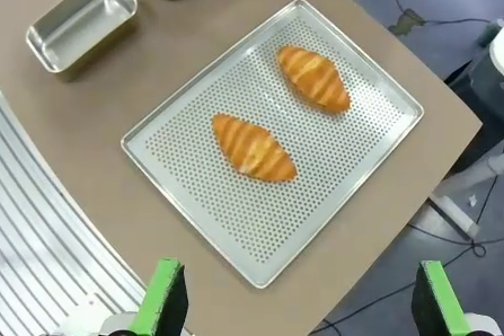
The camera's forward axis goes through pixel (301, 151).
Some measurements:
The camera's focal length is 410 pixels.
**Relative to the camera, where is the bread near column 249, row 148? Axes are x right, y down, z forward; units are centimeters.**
[-7.4, -0.4, 57.3]

